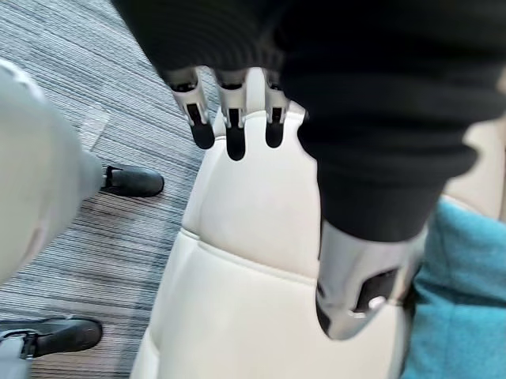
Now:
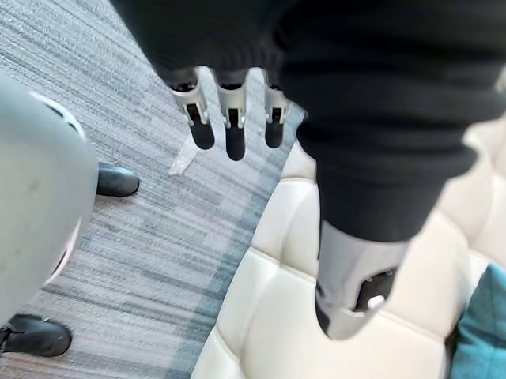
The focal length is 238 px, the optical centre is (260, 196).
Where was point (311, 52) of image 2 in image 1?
on the gripper
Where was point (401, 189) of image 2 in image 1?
on the gripper
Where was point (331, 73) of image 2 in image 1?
on the gripper
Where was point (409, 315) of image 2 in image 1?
hidden
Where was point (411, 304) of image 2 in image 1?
hidden
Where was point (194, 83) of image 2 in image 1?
on the gripper
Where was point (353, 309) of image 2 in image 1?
on the gripper
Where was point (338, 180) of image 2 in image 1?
on the gripper
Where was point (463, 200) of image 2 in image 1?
hidden
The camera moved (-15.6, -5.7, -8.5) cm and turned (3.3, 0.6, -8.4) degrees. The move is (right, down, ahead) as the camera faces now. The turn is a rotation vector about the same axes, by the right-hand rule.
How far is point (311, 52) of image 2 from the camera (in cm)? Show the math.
Same point in image 1: it moves with the camera, so can't triangulate
Depth by eye: about 5.5 cm
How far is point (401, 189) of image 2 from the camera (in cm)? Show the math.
Same point in image 1: it moves with the camera, so can't triangulate
Depth by eye: about 5.7 cm
